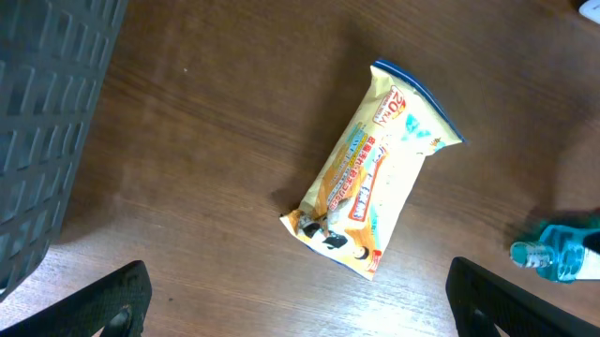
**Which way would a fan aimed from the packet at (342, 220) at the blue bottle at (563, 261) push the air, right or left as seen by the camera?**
Right.

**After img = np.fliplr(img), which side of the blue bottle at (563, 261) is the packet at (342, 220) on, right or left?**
Right.

